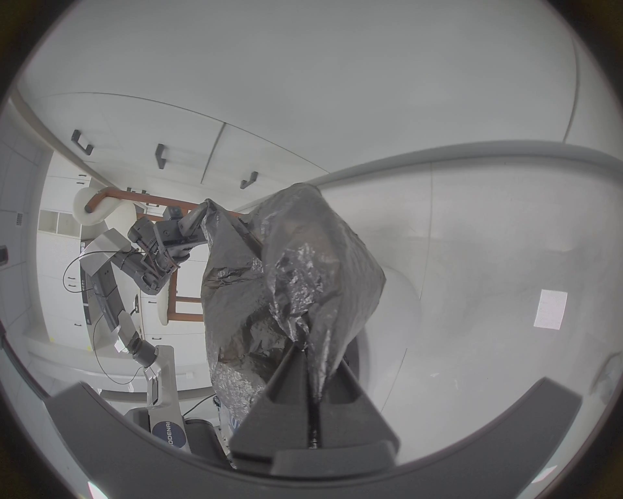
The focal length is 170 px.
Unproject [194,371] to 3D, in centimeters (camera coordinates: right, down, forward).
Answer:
(-139.2, 145.5, 147.8)

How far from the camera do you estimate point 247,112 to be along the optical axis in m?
0.172

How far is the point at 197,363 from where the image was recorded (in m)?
1.482

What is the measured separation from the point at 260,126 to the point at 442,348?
0.468 metres

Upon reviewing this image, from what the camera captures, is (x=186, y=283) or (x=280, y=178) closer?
(x=280, y=178)

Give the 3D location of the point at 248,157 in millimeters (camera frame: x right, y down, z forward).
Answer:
(-123, -184, 299)

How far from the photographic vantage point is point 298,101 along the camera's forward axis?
5.95 inches

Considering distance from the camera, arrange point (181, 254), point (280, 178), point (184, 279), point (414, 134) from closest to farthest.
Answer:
point (414, 134) < point (181, 254) < point (280, 178) < point (184, 279)

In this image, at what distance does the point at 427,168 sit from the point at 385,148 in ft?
0.489

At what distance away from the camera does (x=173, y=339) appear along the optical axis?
131.6cm

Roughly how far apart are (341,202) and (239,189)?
1.129ft

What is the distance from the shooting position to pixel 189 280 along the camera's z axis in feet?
4.687

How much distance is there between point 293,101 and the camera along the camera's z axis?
0.151m

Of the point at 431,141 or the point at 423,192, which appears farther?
the point at 423,192

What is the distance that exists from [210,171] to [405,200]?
0.474 meters

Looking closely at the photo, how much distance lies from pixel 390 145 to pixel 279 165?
0.219 metres

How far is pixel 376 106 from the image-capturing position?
14.0 centimetres

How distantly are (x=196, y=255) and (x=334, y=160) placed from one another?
167.1 centimetres

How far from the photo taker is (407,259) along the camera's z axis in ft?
0.998

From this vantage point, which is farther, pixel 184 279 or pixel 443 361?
pixel 184 279

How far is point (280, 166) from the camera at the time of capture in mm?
332

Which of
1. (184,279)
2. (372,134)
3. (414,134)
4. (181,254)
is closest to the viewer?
(414,134)

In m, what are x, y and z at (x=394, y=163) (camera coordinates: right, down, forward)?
(0.187, -0.191, 0.323)
